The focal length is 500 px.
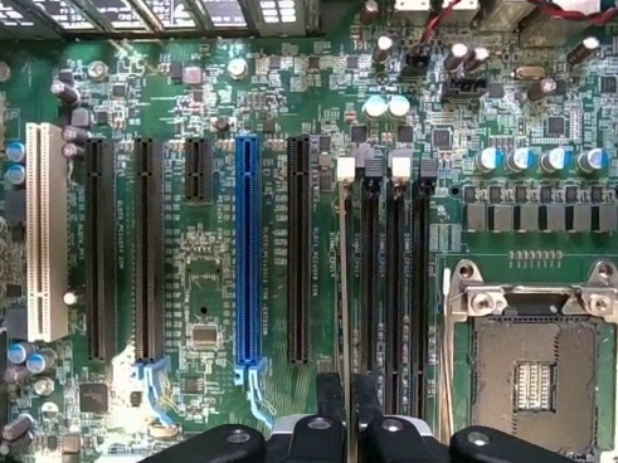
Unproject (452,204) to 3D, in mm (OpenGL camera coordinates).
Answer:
(57, 11, -200)

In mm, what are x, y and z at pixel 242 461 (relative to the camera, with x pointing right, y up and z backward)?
(-13, -45, -95)

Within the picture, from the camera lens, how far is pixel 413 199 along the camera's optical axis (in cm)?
19.7

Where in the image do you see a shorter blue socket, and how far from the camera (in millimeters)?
(247, 256), 193 millimeters

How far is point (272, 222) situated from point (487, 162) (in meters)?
0.09

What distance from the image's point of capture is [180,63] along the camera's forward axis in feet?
0.66

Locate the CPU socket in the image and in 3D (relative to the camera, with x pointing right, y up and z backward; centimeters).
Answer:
(531, 375), at (9.0, -5.8, -19.8)

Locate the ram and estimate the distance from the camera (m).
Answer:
[370,281], 0.197 m

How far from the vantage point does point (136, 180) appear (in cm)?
19.2

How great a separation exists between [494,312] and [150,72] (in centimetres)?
16.9

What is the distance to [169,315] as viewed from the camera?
20.2 centimetres

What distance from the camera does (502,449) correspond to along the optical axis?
9.6cm

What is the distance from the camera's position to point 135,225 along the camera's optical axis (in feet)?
0.65

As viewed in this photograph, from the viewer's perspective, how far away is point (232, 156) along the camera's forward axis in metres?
0.20

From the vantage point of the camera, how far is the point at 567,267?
199 mm

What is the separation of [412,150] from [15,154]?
0.16m
